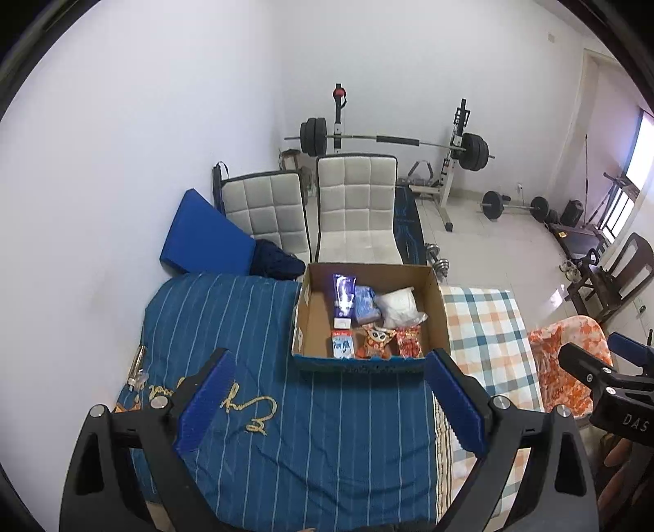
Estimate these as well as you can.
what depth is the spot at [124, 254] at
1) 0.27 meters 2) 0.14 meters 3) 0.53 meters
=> 3
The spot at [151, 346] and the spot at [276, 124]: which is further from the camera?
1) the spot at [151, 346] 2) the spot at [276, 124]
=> 2
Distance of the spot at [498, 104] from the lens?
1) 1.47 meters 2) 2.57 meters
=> 1
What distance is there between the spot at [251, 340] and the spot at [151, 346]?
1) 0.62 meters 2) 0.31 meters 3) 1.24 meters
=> 2
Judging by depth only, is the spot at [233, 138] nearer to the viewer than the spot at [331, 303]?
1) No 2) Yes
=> 1
